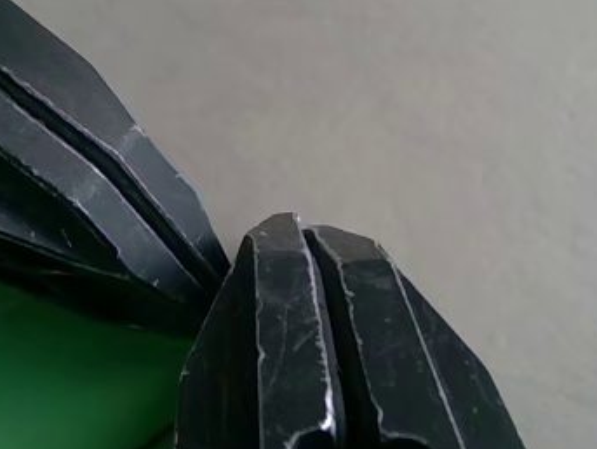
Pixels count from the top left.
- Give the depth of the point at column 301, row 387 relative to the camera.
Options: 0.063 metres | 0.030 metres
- 0.063 metres
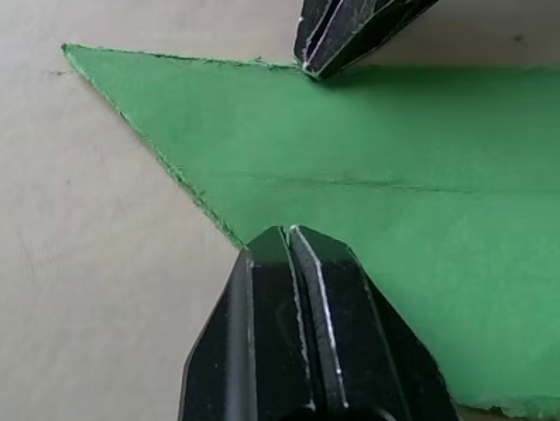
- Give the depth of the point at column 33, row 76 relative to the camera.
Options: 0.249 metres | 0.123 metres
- 0.123 metres
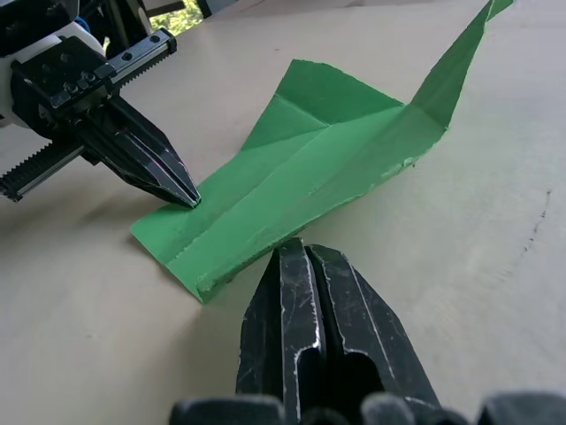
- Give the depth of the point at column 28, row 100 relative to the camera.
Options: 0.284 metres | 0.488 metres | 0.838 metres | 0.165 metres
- 0.165 metres
